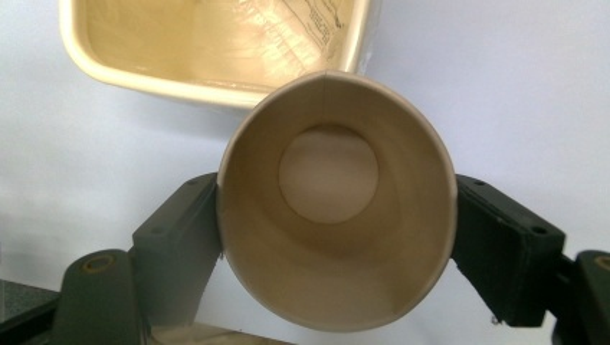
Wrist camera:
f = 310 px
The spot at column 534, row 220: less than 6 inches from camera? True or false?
True
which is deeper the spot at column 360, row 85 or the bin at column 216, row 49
The bin at column 216, row 49
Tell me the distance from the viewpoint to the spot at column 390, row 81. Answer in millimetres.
290 millimetres
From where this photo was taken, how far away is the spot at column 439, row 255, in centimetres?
8.9 centimetres
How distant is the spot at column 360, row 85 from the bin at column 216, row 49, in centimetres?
25.1 centimetres
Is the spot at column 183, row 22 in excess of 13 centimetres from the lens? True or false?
True
